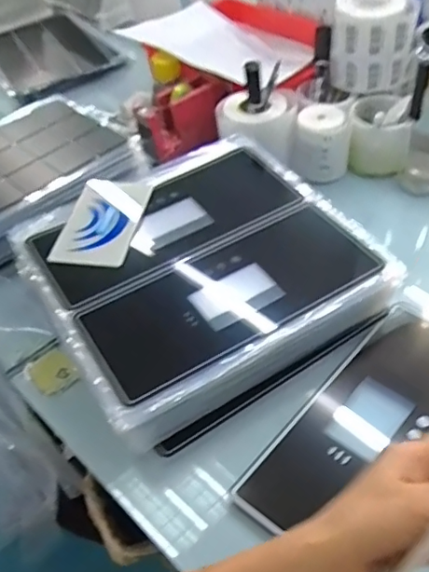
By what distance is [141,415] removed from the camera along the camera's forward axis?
453 mm

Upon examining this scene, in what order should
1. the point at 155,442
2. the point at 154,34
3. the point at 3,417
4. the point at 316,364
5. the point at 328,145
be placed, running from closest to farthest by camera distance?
the point at 155,442, the point at 316,364, the point at 3,417, the point at 328,145, the point at 154,34

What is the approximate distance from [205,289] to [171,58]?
0.45m

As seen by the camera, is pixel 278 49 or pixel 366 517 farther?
pixel 278 49

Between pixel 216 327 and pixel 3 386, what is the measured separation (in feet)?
0.91

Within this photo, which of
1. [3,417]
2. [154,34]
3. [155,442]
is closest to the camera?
[155,442]

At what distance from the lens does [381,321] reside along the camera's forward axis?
22.46 inches

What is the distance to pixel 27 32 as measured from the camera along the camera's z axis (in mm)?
1159

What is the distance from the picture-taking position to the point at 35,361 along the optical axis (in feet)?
1.96

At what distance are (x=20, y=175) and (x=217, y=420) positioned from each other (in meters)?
0.42

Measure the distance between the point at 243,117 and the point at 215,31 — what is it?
0.962 feet

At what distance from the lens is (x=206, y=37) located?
93.5 centimetres

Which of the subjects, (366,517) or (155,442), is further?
(155,442)

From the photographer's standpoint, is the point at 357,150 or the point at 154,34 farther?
the point at 154,34

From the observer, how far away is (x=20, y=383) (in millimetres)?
579

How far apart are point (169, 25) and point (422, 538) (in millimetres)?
883

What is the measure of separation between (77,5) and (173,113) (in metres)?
0.61

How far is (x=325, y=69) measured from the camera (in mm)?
794

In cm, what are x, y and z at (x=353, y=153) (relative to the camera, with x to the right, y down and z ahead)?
(18.8, -17.4, 74.2)

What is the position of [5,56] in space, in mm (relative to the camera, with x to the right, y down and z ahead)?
(-395, -428, 1158)

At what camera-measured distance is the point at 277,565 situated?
322mm

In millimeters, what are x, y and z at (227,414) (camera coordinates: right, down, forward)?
(12, 126, 512)

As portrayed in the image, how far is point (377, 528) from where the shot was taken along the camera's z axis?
303 millimetres
